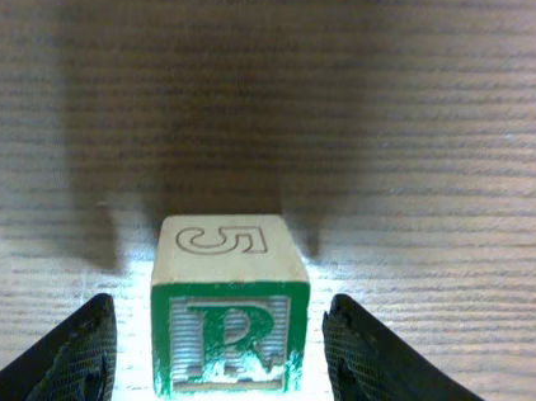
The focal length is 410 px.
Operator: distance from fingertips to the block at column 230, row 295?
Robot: Approximately 2.5 cm
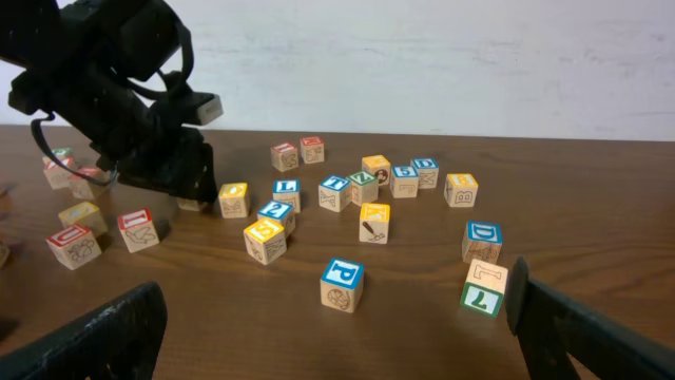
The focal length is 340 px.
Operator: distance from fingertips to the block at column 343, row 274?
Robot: Approximately 19.3 cm
